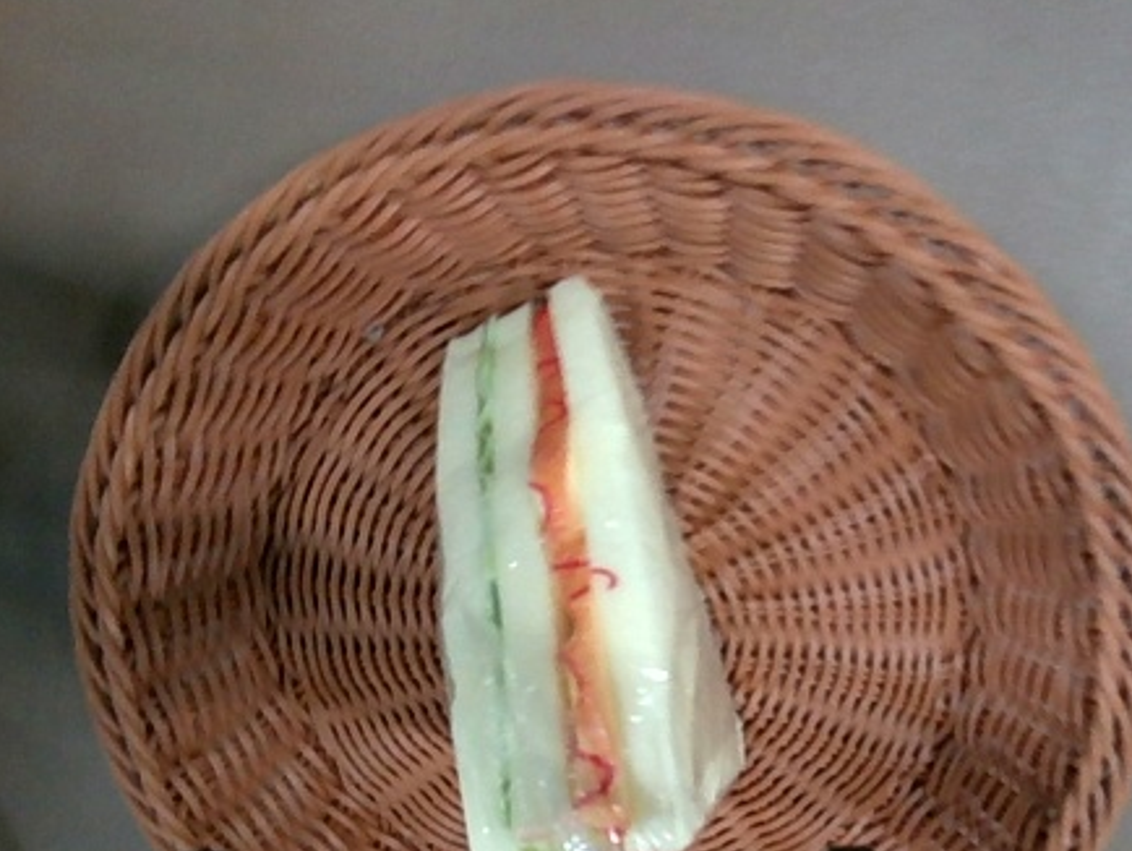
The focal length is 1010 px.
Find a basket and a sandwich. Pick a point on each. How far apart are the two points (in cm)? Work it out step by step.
Basket: at (914, 476), depth ≈ 29.1 cm
Sandwich: at (575, 604), depth ≈ 22.4 cm
Difference across the image ≈ 9.7 cm
Depth difference = 29.1 - 22.4 = 6.7 cm
Distance = sqrt(difference across the image^2 + depth difference^2) = sqrt(9.7^2 + 6.7^2) = 11.8 cm
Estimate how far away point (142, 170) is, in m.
0.295
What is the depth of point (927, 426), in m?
0.287
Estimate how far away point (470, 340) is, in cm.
27.1
